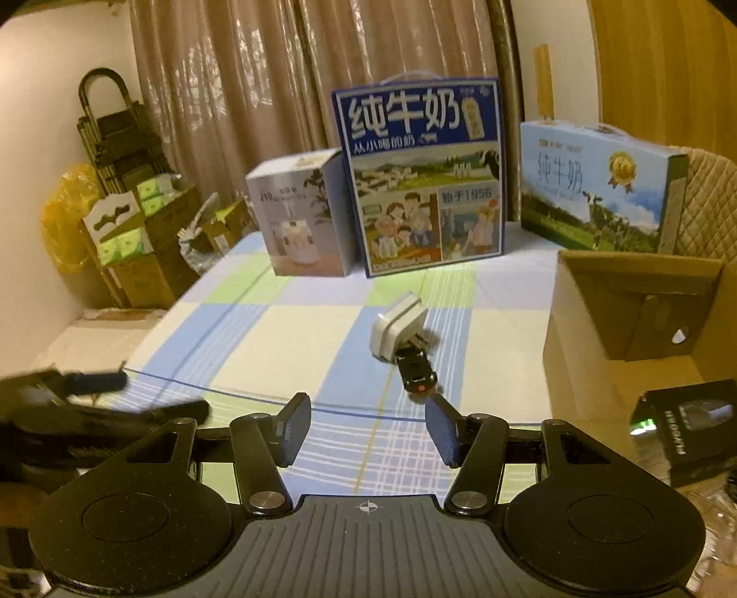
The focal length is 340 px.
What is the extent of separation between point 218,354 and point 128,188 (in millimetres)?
1592

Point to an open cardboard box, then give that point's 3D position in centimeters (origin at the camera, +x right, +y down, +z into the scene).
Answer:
(622, 322), at (25.9, 0.5, 28.2)

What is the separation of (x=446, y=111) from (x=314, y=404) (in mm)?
397

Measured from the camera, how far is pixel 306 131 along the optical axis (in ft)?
4.480

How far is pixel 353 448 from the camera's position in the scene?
0.978 feet

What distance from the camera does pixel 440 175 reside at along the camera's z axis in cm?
44.1

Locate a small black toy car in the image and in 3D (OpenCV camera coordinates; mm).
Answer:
(417, 368), at (49, 50, 340)

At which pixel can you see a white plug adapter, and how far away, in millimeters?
(396, 329), 342 millimeters

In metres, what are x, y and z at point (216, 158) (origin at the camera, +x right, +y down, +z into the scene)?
(-0.787, -0.830, 1.528)

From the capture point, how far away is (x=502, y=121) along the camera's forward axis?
395mm

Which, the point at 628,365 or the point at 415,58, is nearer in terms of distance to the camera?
the point at 628,365

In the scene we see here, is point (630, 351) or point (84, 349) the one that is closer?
point (630, 351)

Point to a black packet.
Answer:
(686, 428)

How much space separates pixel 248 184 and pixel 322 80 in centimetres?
105.6

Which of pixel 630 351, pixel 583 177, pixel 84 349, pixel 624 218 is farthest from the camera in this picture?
pixel 84 349

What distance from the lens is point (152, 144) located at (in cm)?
152.7

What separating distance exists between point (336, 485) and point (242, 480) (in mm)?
233

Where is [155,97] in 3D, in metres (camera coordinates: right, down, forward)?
(-1.209, -1.256, 1.380)

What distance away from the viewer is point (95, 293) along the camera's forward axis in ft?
4.152

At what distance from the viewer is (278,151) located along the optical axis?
1.468 m

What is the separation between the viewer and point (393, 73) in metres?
1.171
